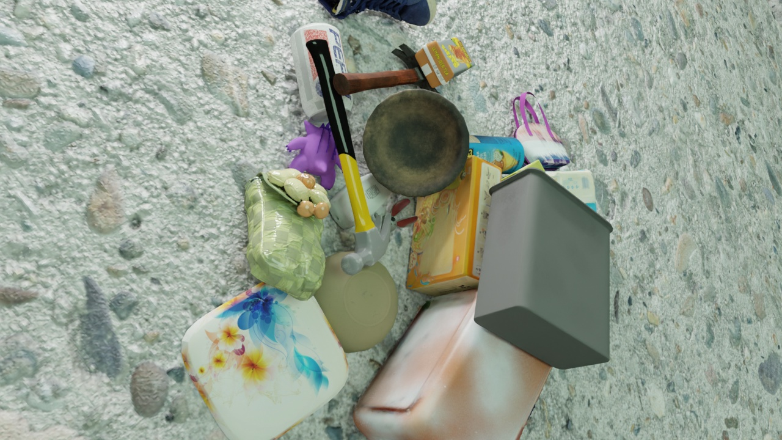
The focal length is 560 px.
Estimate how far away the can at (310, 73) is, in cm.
85.5
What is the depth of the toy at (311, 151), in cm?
83.6
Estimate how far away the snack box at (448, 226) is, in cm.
90.0
